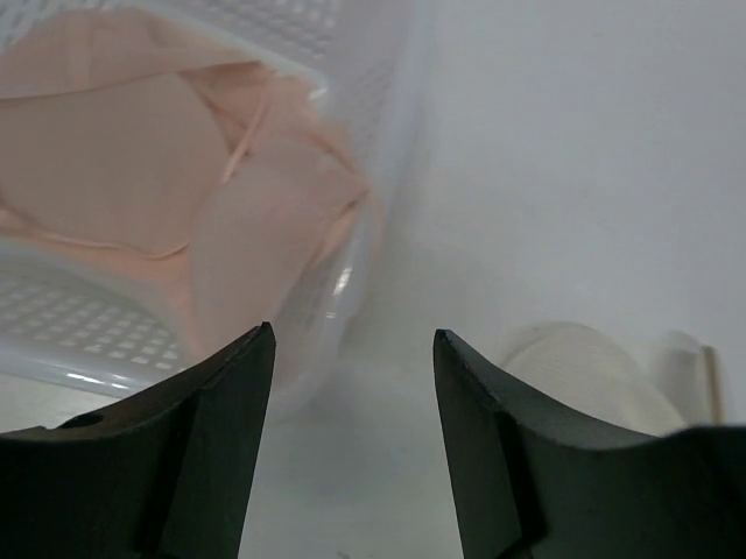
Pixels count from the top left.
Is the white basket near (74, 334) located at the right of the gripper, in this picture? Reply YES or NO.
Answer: NO
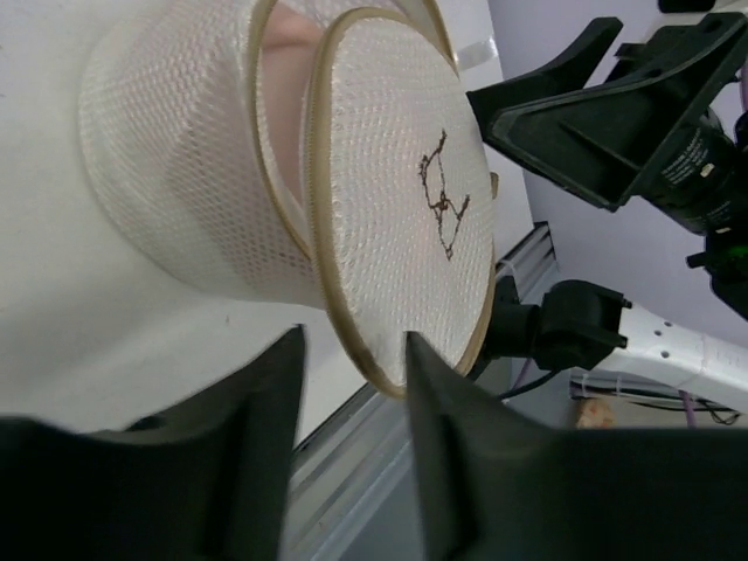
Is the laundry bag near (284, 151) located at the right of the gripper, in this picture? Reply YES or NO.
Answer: NO
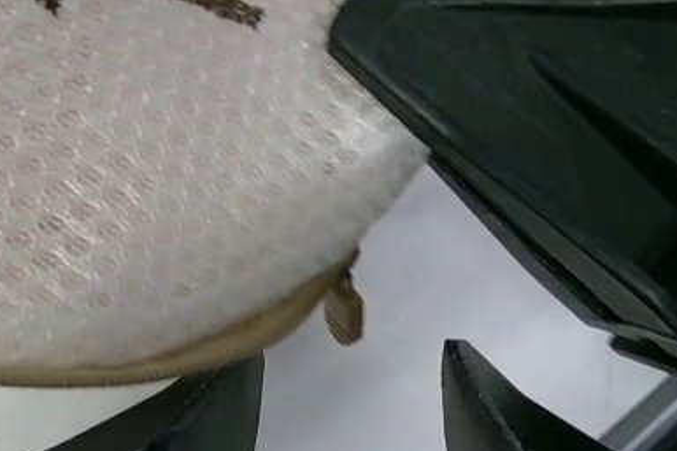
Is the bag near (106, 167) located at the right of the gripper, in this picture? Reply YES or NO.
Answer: NO
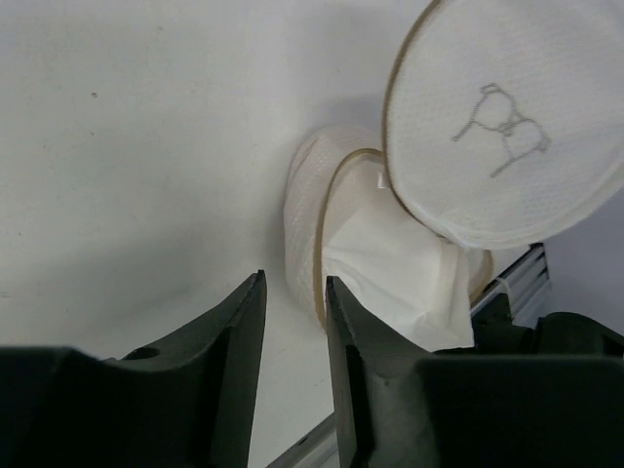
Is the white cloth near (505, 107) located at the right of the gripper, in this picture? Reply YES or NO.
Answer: YES
